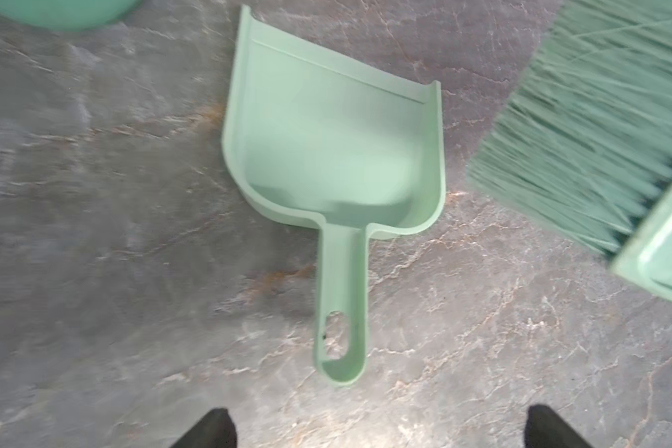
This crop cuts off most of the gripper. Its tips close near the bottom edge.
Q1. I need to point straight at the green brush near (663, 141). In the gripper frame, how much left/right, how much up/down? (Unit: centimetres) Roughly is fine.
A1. Shift 10 cm to the right and 6 cm up.

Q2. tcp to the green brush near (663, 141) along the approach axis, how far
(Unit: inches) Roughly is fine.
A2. Something like 2 in.

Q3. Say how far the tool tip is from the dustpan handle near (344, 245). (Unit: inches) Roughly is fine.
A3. My estimate: 4 in.

